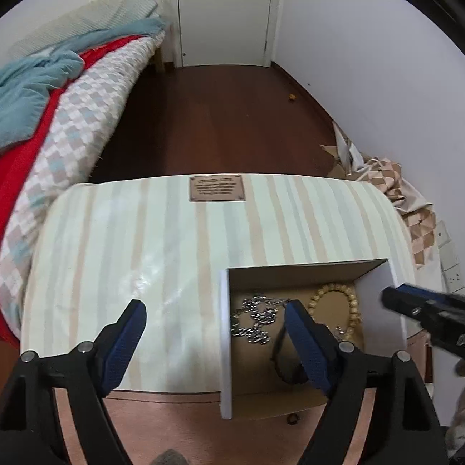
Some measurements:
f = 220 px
Range to the small plaque at (219, 187)? [cm] Reply in plain English.
=> The small plaque at (219, 187) is at a depth of 29.7 centimetres.
Say the depth of the white box at (383, 328). [cm] Reply in plain English.
=> From the viewpoint of this photo, the white box at (383, 328) is 17.1 centimetres away.
Check the length of the small plaque at (219, 187). [cm] Reply in plain English.
=> End to end, the small plaque at (219, 187) spans about 7.5 centimetres.
Measure the small plaque at (219, 187) to the white box at (383, 328), straight line. [cm] Reply in plain English.
=> distance from the small plaque at (219, 187) to the white box at (383, 328) is roughly 27.5 centimetres
